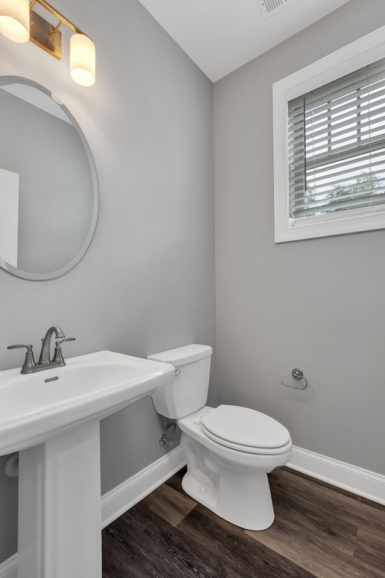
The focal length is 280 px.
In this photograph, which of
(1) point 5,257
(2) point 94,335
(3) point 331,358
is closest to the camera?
(1) point 5,257

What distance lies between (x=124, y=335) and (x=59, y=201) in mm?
675

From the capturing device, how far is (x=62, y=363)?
1.04 meters

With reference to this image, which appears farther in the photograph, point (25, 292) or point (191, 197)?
point (191, 197)

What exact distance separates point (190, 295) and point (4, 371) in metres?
1.11

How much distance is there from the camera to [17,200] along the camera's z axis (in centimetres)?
105

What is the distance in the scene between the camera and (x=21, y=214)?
1.06 metres

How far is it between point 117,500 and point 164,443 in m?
0.36

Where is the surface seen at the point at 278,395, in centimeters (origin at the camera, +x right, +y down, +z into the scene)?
(55, 67, 177)

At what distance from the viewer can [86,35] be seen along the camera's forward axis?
4.18ft

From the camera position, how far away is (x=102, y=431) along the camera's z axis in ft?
4.22

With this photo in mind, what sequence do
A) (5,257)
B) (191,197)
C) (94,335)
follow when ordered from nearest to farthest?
1. (5,257)
2. (94,335)
3. (191,197)

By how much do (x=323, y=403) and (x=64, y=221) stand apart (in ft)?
5.43

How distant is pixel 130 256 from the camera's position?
145cm

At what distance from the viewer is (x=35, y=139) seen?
1096 mm

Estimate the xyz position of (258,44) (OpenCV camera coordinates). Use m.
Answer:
(0.42, -1.57, 1.79)

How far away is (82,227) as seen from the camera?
1.23m

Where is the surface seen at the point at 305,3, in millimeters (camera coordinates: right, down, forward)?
(623, -1565, 1539)

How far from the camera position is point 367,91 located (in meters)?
1.54

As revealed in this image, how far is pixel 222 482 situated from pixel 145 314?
90cm

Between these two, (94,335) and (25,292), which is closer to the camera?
(25,292)

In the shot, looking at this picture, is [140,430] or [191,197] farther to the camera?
[191,197]

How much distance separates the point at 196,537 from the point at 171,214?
162 cm
